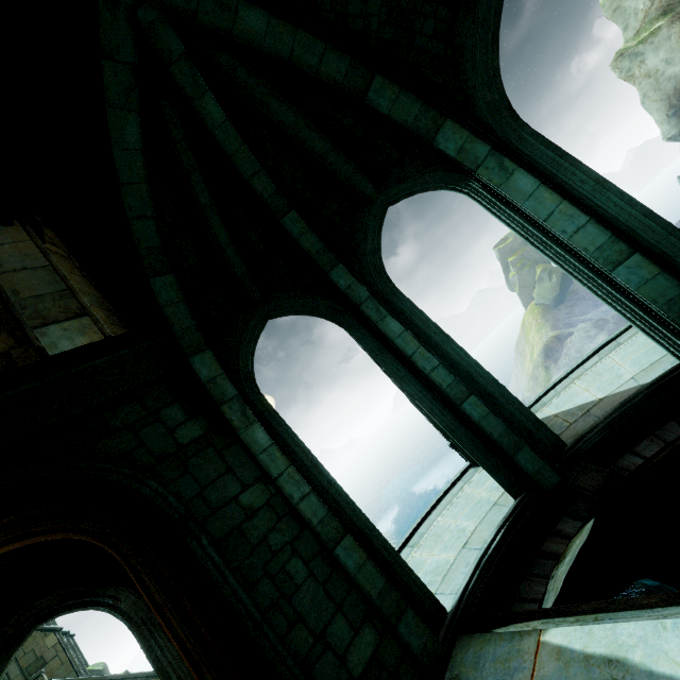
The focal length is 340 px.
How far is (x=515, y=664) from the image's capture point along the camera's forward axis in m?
3.61

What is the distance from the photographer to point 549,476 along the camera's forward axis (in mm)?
5730

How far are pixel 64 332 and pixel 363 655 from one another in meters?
5.57

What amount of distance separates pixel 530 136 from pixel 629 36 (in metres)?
48.8

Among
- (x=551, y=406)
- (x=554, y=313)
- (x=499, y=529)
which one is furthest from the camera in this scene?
(x=554, y=313)

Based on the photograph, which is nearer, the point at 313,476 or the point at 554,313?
the point at 313,476

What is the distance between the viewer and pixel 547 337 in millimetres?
53438

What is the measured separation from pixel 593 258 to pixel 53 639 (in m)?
34.9

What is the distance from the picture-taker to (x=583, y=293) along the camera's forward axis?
60250 millimetres

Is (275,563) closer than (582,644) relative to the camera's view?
No

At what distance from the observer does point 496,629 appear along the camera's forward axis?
14.6 feet

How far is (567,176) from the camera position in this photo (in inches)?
206

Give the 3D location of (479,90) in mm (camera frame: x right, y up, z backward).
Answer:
(2198, 3919, -5348)

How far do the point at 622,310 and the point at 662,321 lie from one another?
52 centimetres

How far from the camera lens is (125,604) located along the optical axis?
25.8 feet

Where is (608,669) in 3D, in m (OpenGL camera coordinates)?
(2.28, -2.80, -2.89)

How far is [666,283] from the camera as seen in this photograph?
4820 mm

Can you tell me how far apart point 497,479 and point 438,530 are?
253 cm

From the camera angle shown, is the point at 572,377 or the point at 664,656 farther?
the point at 572,377

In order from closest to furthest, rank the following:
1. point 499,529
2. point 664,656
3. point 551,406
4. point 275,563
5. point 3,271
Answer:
point 664,656 < point 275,563 < point 3,271 < point 499,529 < point 551,406

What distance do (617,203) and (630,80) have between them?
4824 centimetres

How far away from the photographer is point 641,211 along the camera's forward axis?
4.91 metres

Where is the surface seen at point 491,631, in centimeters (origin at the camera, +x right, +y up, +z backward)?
(200, -385, -449)
